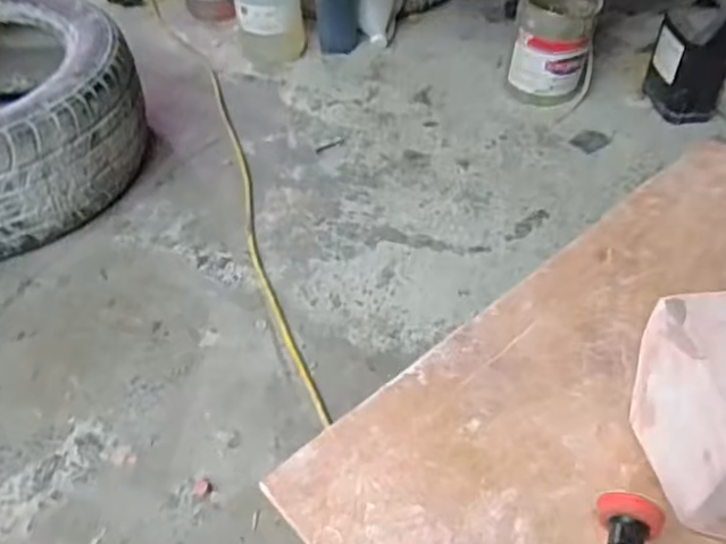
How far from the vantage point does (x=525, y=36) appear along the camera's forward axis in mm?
1416

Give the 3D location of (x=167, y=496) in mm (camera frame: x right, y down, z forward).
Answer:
(-254, 292, 875)

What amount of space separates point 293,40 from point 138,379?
977 millimetres

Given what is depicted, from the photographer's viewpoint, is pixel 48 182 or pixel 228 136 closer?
pixel 48 182

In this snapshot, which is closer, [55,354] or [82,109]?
[55,354]

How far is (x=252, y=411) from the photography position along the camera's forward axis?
970 millimetres

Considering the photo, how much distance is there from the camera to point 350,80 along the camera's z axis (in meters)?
1.601

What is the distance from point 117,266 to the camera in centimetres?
117.2

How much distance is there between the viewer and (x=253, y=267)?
116.1 centimetres

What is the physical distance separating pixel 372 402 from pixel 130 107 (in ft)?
2.812

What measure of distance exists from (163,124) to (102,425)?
29.72 inches

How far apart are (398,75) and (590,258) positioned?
95.0cm

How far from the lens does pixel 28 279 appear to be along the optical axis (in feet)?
3.773

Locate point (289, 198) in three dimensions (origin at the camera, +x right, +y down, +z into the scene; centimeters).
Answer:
(-14.0, -13.9, 129.1)

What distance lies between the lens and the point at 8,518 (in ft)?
2.798

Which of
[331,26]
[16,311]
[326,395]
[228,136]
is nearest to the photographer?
[326,395]

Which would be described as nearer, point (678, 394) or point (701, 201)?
point (678, 394)

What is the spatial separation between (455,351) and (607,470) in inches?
7.04

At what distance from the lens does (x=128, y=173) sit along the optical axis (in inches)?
51.36

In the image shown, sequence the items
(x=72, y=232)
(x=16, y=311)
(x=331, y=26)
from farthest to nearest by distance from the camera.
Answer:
1. (x=331, y=26)
2. (x=72, y=232)
3. (x=16, y=311)

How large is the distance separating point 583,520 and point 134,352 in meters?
0.721

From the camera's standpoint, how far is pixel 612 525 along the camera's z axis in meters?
0.513

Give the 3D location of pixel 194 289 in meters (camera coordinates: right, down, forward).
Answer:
(-0.280, 0.029, 1.131)
